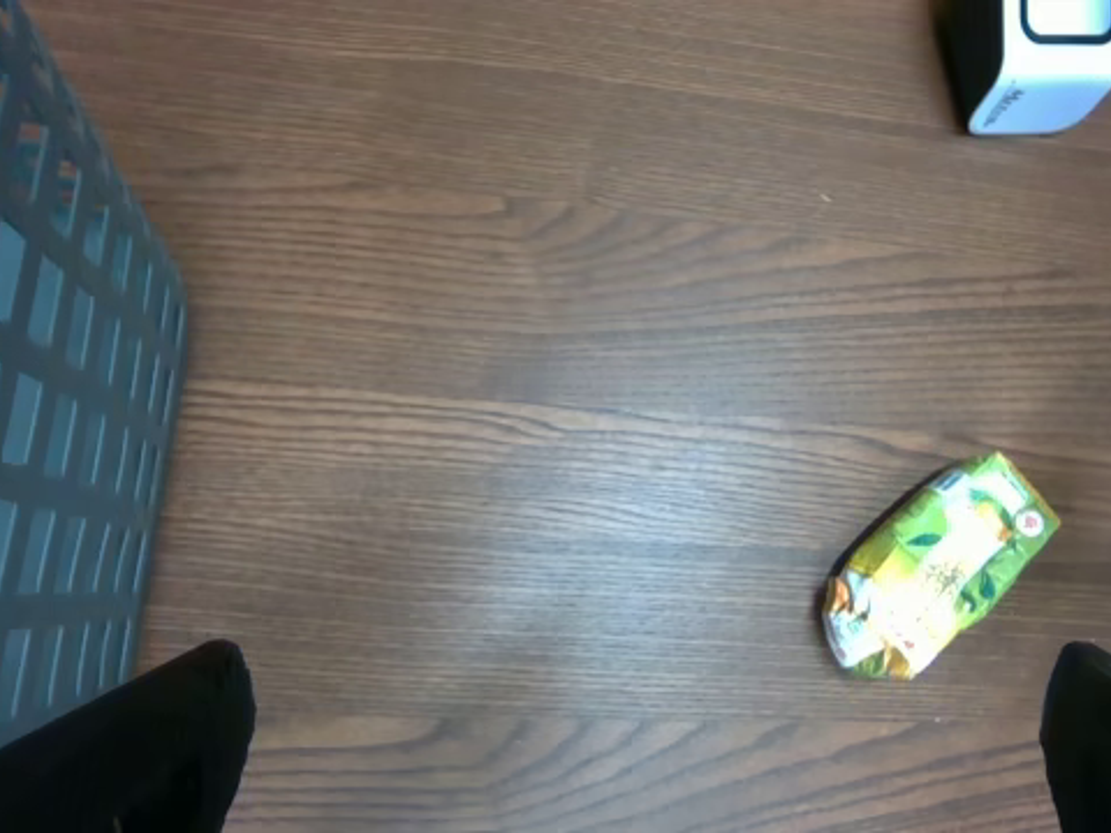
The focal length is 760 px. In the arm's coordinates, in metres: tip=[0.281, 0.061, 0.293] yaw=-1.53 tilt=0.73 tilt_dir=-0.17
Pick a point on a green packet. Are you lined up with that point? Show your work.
Green packet: pixel (926, 575)
Where the gripper would land if lowered straight down: (521, 628)
Gap right in the image ≈ 0.204 m
Gap up in the image ≈ 0.029 m
Image right, in the arm's axes = (cos(yaw), sin(yaw)) = (cos(-1.53), sin(-1.53)) = (0.041, -0.999)
Image up, in the arm's axes = (-sin(yaw), cos(yaw)) = (0.999, 0.041)
Move = gap right × image right + gap up × image up = 0.204 × (0.041, -0.999) + 0.029 × (0.999, 0.041) = (0.037, -0.203) m
Target = tip + move = (0.281, 0.061) + (0.037, -0.203) = (0.318, -0.142) m
Distance to move = √(0.037² + (-0.203)²) = 0.206 m
Lined up (within 0.02 m)? 0.206 ≥ 0.02, so no
